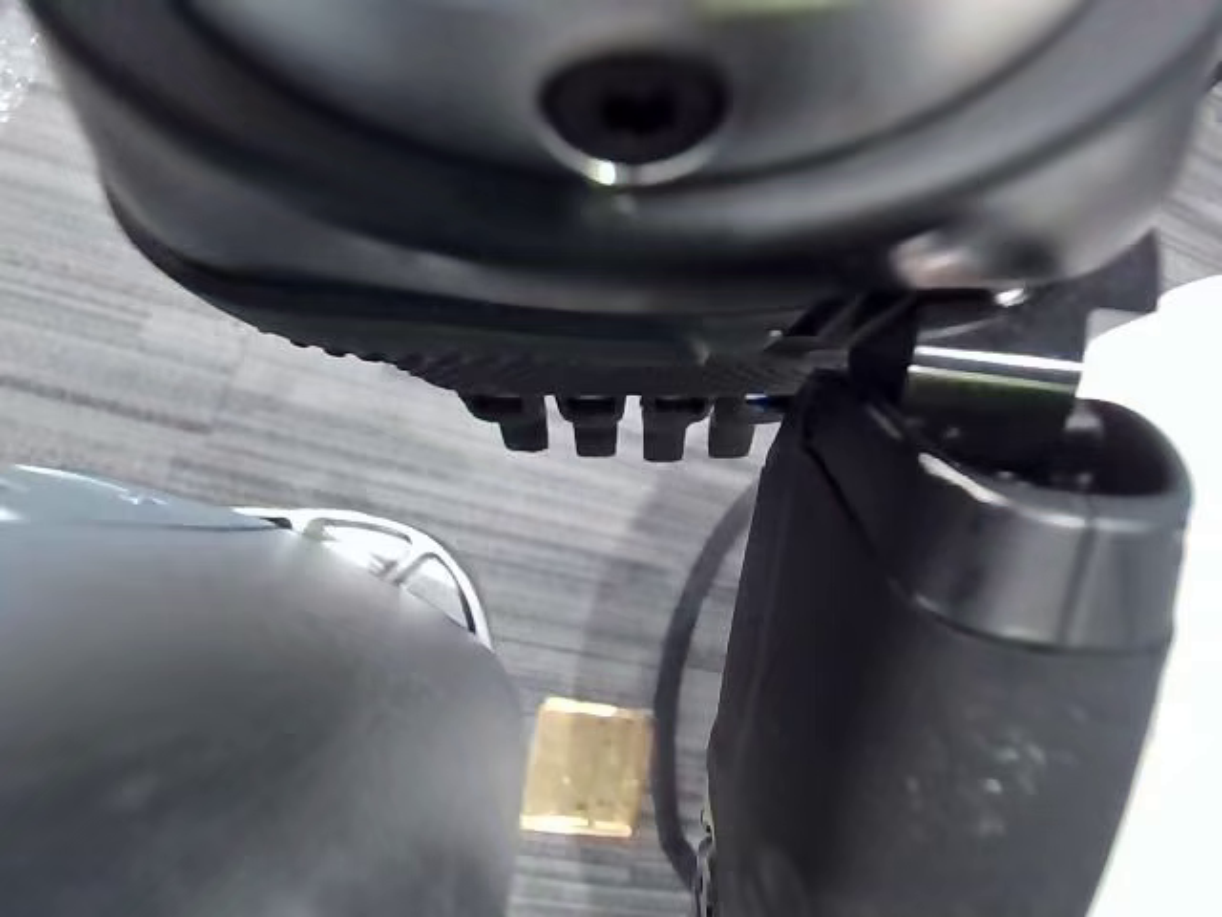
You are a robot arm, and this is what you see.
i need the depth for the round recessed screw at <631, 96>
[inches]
1.6 inches
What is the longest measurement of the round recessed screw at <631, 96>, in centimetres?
1.3 centimetres
